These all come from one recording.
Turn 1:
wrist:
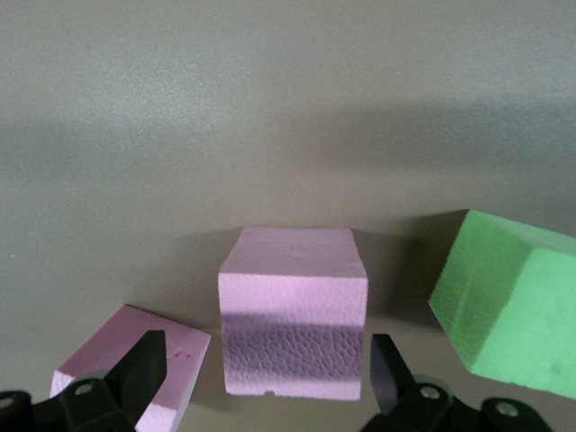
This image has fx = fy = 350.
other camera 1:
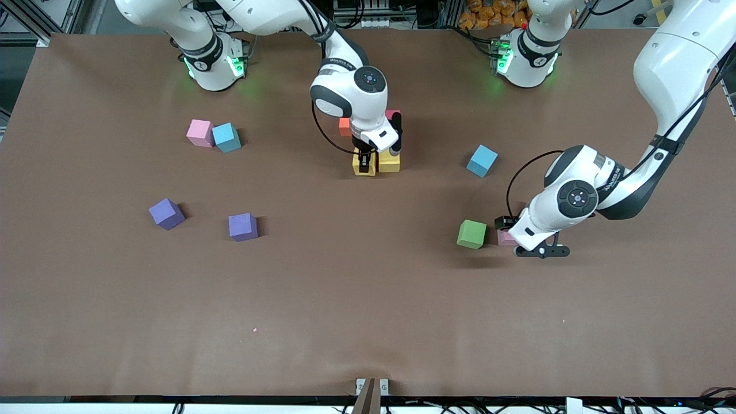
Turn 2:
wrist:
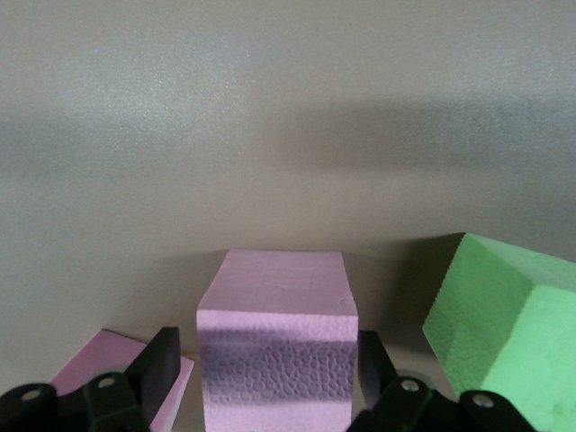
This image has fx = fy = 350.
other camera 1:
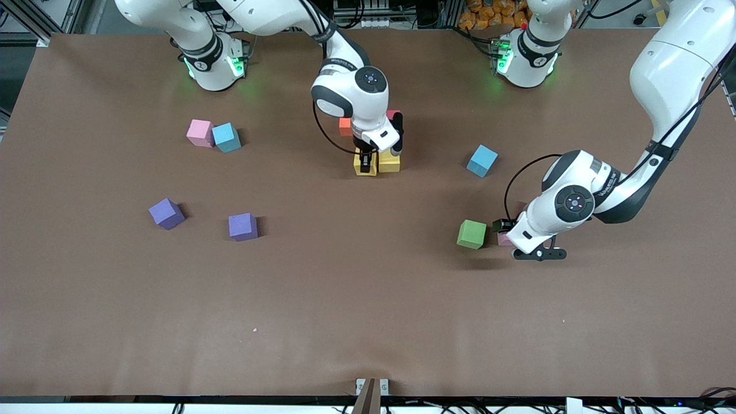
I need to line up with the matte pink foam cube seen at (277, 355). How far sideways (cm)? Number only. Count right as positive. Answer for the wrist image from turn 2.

0.5

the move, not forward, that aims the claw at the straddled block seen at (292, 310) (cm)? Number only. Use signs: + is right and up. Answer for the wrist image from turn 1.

1.1, 2.7

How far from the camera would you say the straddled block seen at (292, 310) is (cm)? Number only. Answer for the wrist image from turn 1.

14.2

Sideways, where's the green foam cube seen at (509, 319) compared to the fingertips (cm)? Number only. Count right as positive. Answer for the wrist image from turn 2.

9.3

